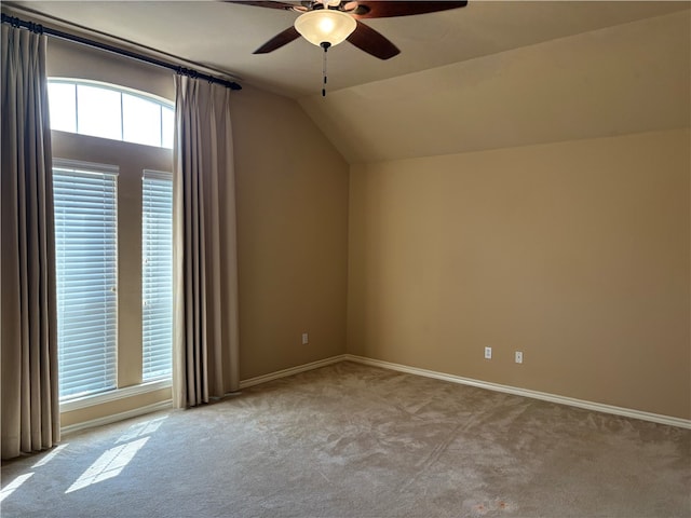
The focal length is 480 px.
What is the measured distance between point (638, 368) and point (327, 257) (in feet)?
10.4

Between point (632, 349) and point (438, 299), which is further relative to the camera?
point (438, 299)

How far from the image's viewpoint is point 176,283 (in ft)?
13.0

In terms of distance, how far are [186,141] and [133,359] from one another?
1819mm

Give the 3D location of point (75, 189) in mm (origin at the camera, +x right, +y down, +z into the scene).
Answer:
(-1948, -501, 3451)

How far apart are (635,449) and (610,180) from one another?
213cm

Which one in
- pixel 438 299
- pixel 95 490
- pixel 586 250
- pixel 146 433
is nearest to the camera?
pixel 95 490

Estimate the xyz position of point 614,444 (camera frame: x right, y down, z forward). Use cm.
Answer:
(191, 132, 341)

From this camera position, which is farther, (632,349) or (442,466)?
(632,349)

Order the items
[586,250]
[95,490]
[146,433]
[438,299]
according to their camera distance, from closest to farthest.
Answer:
[95,490], [146,433], [586,250], [438,299]

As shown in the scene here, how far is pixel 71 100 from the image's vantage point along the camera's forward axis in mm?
3467

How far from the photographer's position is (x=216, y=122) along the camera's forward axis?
423cm

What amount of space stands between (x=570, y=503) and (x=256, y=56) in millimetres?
3689

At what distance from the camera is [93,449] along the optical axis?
3193mm

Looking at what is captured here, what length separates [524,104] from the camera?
4.04 meters

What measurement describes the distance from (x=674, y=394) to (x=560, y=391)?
0.85m

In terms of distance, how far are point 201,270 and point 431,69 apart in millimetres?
2576

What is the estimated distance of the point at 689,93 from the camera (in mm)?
3490

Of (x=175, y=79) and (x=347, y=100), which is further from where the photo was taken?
(x=347, y=100)

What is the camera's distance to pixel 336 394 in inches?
174

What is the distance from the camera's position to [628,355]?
157 inches

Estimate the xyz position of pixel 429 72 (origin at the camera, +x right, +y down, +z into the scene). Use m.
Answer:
(0.71, -1.58, 4.07)

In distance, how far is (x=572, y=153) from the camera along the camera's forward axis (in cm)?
422
